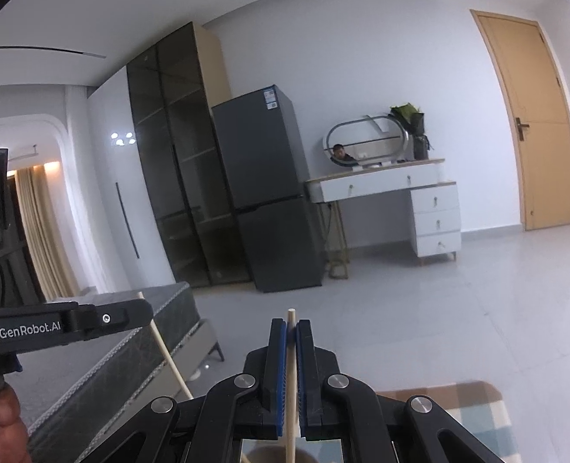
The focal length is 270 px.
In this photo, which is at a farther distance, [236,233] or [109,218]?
[109,218]

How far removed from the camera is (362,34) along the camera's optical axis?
1.763 meters

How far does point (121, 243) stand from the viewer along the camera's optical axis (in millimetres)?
2369

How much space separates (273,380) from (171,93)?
2.326 metres

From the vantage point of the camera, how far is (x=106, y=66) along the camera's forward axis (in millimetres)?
1865

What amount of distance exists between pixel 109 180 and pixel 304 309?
221.5 cm

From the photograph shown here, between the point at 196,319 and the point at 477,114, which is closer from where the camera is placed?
the point at 196,319

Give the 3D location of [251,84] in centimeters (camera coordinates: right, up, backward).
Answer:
(-29.6, 131.6, -212.4)

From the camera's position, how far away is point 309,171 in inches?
86.43

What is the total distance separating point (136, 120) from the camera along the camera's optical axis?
1.988m

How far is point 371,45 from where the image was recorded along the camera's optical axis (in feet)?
5.825

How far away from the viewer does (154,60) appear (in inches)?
70.97

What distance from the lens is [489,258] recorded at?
1529 mm

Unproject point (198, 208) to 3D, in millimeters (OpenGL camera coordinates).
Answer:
(-676, 189, -2036)

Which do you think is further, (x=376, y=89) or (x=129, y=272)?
(x=129, y=272)

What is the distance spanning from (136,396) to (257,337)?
79.2cm

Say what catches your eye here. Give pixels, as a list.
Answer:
- single chopstick (291, 396)

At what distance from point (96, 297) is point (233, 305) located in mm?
973
